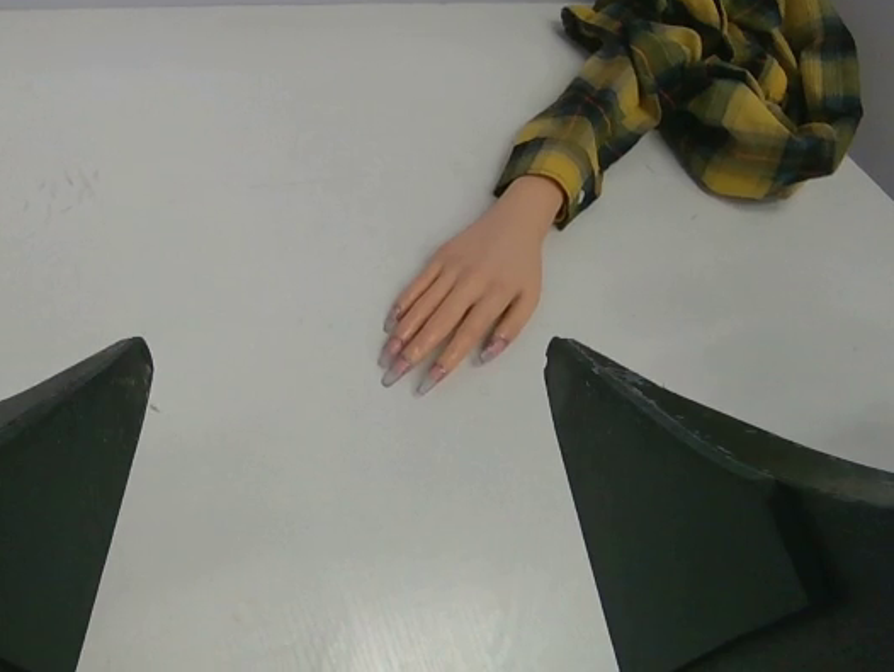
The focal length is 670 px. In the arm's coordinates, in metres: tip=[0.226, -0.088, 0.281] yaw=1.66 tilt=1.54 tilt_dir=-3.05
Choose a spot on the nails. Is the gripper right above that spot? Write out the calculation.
Nails: pixel (395, 373)
Going straight down, the gripper lands at: (256, 604)
Error right in the image ≈ 0.082 m
Error up in the image ≈ 0.151 m
Image right, in the arm's axes = (cos(yaw), sin(yaw)) = (cos(1.66), sin(1.66)) = (-0.089, 0.996)
Image up, in the arm's axes = (-sin(yaw), cos(yaw)) = (-0.996, -0.089)
Move = error right × image right + error up × image up = 0.082 × (-0.089, 0.996) + 0.151 × (-0.996, -0.089) = (-0.158, 0.068) m
Goal = tip + move = (0.226, -0.088) + (-0.158, 0.068) = (0.068, -0.020) m
Distance to move = √((-0.158)² + 0.068²) = 0.172 m
Lined up (within 0.02 m)? 0.172 ≥ 0.02, so no
